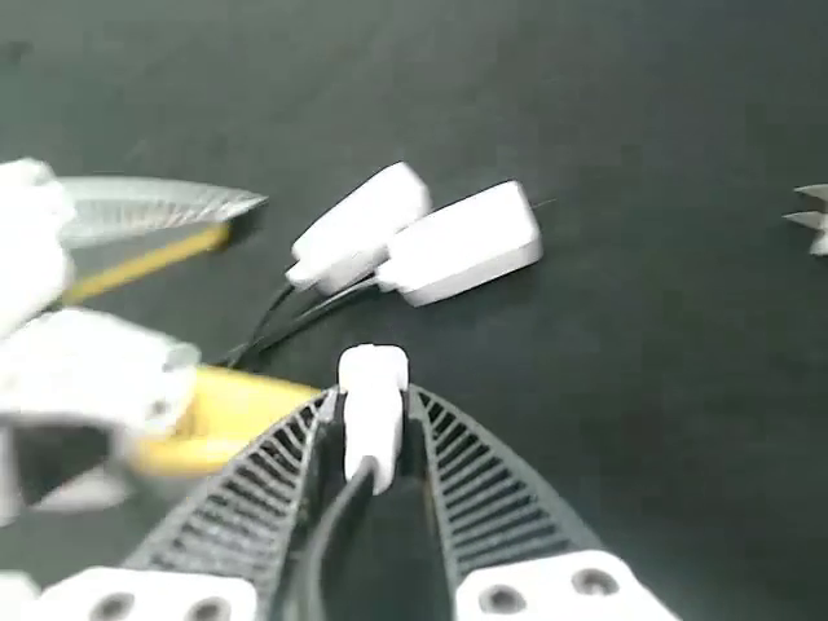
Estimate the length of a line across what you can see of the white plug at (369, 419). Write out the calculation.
Actual size: about 1.2 cm
Edges: (343, 419), (404, 419)
Size in pixels = 404 - 343 = 61 px
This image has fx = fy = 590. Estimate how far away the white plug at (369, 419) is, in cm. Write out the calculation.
Depth = focal length * actual size / size in pixels = 590 * 1.2 / 61 = 11.6 cm
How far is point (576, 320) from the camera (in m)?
0.217
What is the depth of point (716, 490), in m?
0.184
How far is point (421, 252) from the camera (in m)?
0.228
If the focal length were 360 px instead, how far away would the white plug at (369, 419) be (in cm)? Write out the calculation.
Depth = focal length * actual size / size in pixels = 360 * 1.2 / 61 = 7.1 cm
